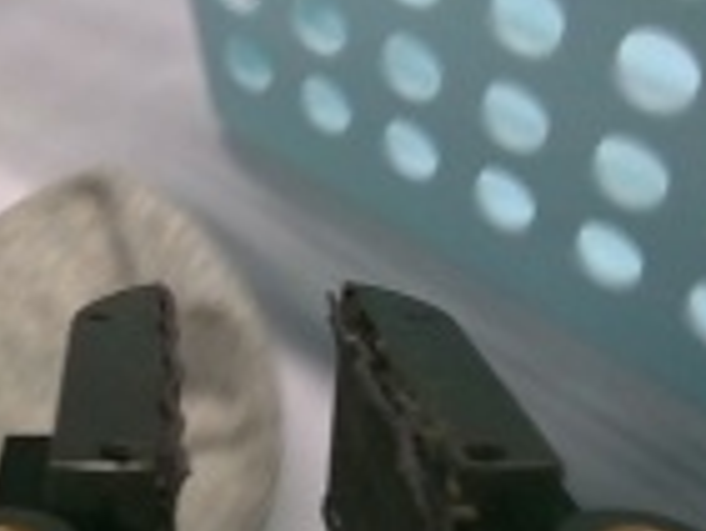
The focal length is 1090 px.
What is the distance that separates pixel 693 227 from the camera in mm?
128

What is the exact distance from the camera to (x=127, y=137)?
0.612 ft

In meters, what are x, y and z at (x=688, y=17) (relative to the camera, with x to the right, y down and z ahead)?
(0.030, -0.023, 0.109)

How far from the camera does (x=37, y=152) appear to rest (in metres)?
0.18

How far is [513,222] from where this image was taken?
149 millimetres

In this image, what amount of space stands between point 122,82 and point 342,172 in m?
0.05

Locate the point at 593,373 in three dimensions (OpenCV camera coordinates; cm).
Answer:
(3.2, 1.5, 15.6)

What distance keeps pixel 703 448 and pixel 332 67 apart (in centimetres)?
6.9

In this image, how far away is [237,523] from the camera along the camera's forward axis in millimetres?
123

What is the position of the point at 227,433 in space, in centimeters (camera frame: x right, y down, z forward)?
(-1.5, 2.0, 12.6)

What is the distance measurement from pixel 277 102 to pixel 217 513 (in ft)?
0.23

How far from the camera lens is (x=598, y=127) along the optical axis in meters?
0.13

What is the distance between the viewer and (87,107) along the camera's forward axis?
191 mm

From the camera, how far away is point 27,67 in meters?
0.20

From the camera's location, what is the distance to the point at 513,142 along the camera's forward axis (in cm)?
13.8
